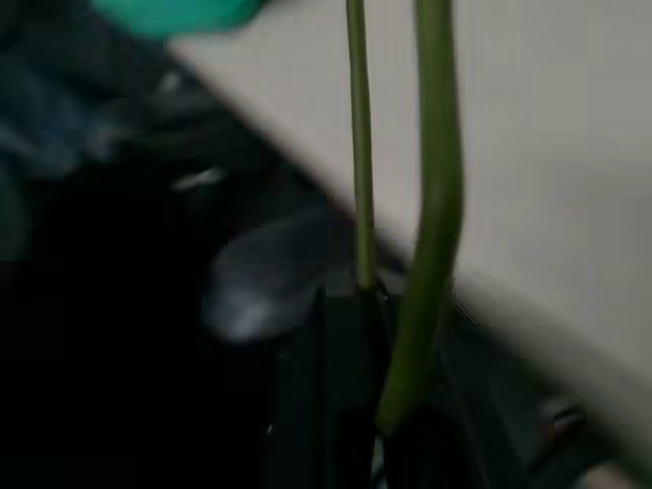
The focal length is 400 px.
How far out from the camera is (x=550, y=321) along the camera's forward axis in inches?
6.13

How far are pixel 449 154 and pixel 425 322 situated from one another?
2.2 cm

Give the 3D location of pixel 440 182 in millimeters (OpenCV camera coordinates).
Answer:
(15, -8, 50)

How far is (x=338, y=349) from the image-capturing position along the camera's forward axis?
6.8cm

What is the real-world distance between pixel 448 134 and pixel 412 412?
0.041m

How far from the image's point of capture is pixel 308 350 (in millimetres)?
68

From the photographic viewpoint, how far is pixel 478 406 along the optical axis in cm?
6.0

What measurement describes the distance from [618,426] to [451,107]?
0.157m

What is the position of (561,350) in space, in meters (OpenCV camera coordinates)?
(0.093, 0.041, 0.154)

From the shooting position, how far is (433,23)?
48 mm

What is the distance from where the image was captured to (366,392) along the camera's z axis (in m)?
0.062

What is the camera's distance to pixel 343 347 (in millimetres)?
68

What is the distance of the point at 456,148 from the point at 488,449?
1.63 inches

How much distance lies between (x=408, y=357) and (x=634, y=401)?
0.140 m

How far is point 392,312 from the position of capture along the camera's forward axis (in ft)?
0.257

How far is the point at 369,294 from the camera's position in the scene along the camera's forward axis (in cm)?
8.7

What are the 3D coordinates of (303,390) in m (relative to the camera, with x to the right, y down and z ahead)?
(-0.003, 0.023, 0.062)
